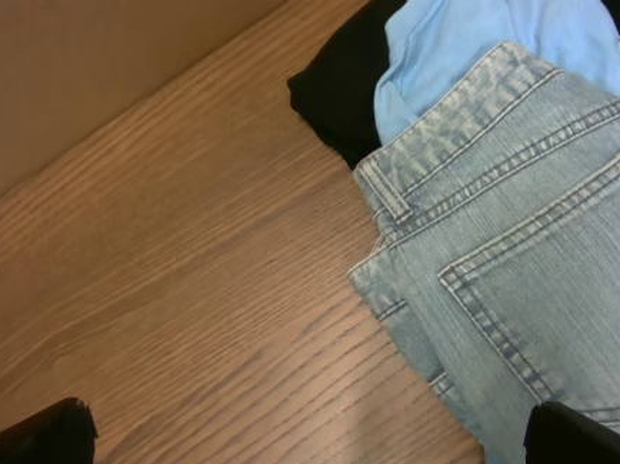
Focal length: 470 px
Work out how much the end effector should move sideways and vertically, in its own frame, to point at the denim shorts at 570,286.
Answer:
right by 14.3cm, down by 5.0cm
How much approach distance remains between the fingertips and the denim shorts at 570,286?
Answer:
15.3cm
